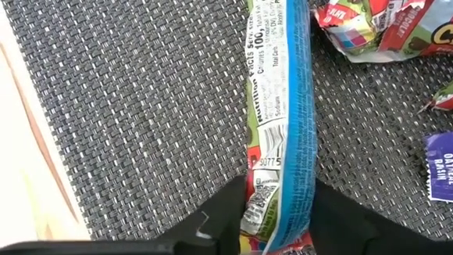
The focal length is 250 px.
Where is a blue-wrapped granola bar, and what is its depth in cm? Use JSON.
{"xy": [283, 117], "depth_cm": 8.5}
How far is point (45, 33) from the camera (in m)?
0.127
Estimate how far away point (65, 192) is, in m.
0.116
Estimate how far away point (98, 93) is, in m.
0.123
